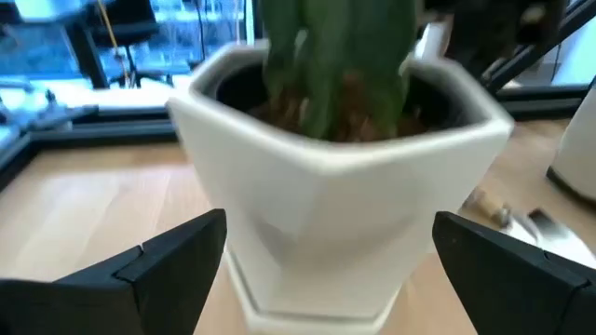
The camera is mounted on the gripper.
How far is the cactus from the closed-fingertip point along each camera axis (x right, y down, z forward)? Report x, y, z in centimetres, measured from the fingertips.
=> 0.3, -5.9, 0.8
